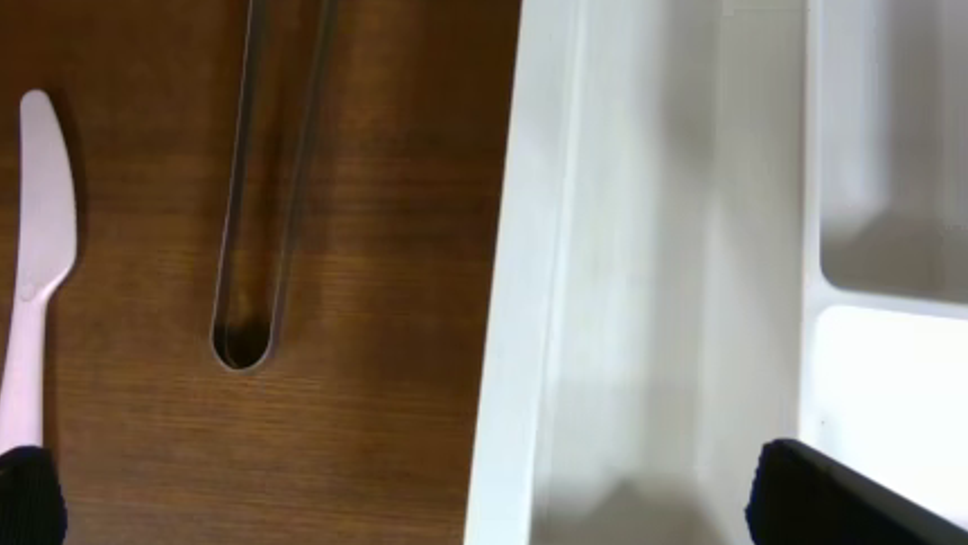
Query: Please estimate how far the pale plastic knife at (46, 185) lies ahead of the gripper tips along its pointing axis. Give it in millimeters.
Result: 184 millimeters
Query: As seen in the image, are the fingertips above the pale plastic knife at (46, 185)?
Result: no
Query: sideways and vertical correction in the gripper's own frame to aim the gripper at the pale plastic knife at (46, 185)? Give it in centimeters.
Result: left: 13.9 centimeters and down: 3.6 centimeters
